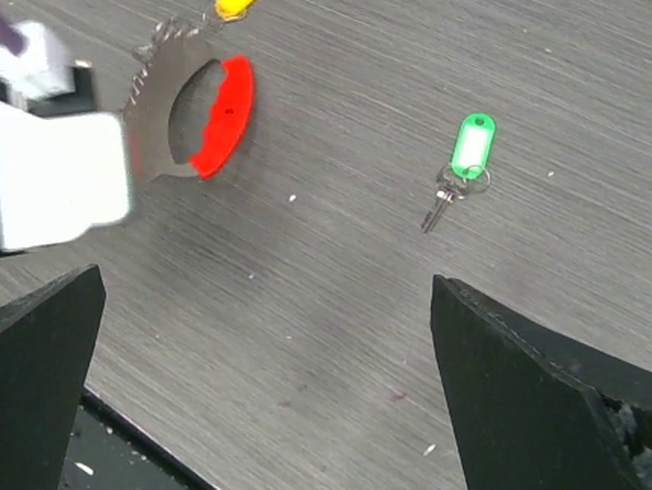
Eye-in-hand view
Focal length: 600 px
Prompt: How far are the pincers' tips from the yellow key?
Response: The Euclidean distance from the gripper fingertips to the yellow key is 36.7 cm.

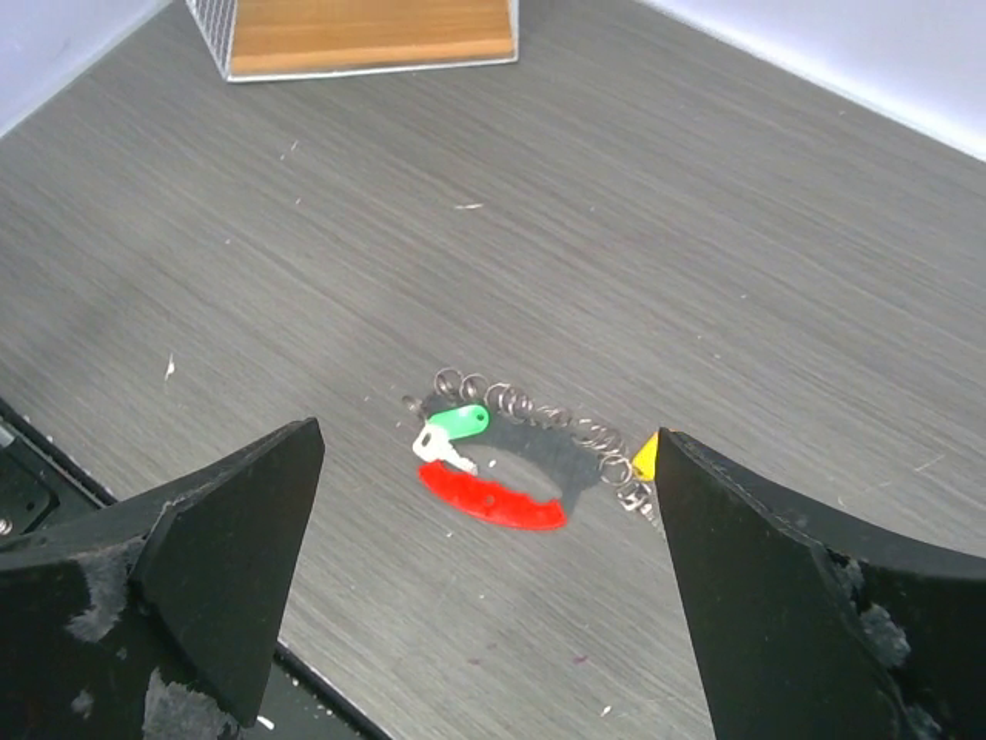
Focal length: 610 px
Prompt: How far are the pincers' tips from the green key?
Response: The Euclidean distance from the gripper fingertips to the green key is 32.3 cm.

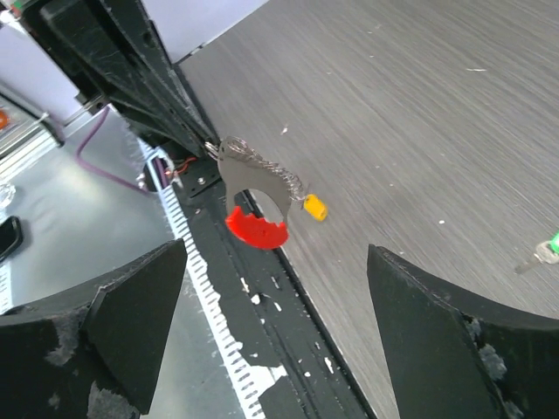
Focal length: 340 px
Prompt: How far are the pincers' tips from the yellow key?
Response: The Euclidean distance from the gripper fingertips to the yellow key is 32.4 cm.

